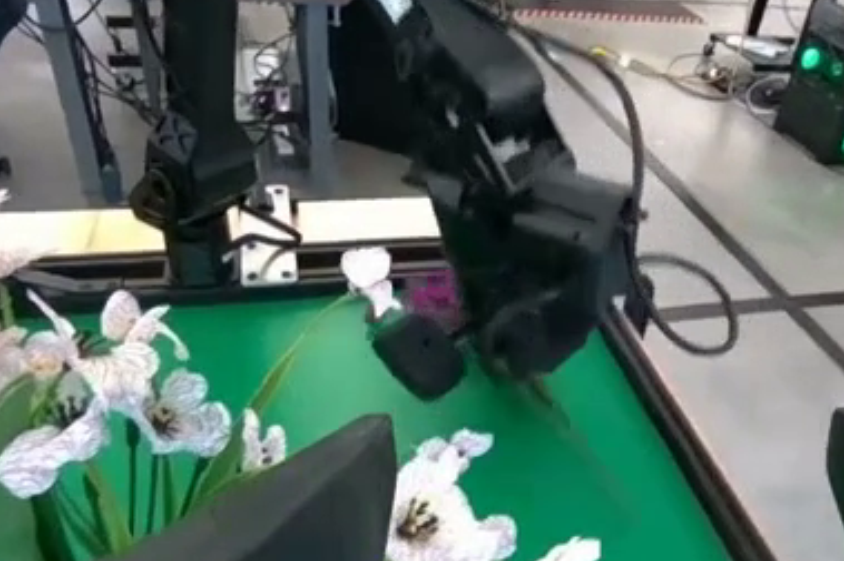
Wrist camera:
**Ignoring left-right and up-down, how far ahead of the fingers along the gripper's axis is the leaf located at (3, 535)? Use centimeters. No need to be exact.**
9 centimeters

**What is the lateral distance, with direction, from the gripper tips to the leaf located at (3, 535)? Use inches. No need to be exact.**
left: 7 inches

